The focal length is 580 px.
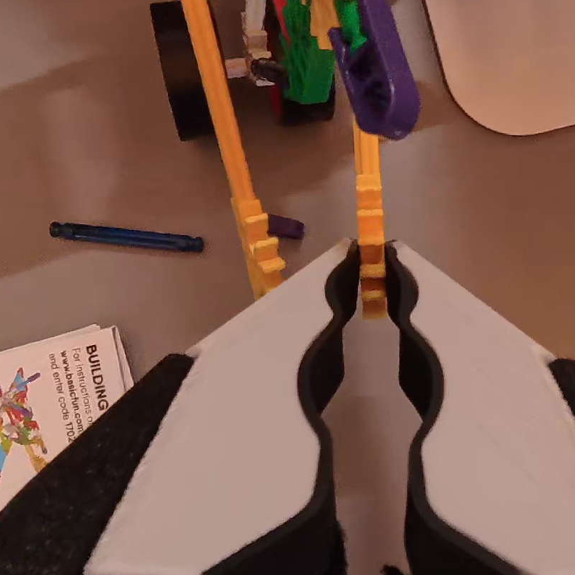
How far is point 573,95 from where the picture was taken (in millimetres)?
213

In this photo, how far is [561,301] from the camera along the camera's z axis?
210mm

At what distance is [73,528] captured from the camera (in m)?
0.072

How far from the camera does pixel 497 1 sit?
0.720ft

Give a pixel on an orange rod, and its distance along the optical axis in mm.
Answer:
(367,184), 129 mm

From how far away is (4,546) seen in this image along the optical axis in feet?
0.233

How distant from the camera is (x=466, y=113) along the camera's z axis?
0.219 m

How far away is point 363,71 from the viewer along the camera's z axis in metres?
0.098

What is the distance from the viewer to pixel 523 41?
0.712ft
